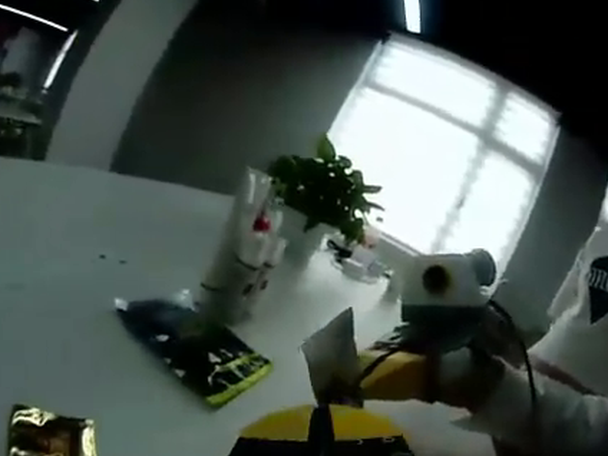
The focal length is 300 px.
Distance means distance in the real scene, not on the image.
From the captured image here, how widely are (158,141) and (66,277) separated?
283.1cm

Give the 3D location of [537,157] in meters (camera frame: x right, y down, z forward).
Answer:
(2.031, -0.707, 2.056)

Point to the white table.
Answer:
(13, 264)

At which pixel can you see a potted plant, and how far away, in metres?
(321, 192), 0.873 metres

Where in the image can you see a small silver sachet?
[331,353]

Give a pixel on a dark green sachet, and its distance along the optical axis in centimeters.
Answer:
(197,353), 26.8 centimeters

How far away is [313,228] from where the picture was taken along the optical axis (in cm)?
90.7

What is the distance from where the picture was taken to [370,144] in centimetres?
247.3

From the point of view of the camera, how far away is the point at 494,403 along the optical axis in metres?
0.221

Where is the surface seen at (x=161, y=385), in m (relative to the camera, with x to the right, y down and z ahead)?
(-0.121, 0.127, 0.209)

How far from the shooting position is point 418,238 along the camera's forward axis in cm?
236.3

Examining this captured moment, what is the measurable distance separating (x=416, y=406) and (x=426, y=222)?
2.179m

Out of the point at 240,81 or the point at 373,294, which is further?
the point at 240,81

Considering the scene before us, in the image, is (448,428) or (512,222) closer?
(448,428)

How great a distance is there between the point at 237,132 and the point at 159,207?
6.523ft

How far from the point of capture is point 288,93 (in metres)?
2.451

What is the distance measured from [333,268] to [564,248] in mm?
2378

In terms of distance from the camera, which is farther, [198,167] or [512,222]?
[198,167]

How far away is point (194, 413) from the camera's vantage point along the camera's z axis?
0.197 m

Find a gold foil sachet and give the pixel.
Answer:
(53, 452)

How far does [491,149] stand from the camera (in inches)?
86.23

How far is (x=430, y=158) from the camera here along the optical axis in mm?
2336
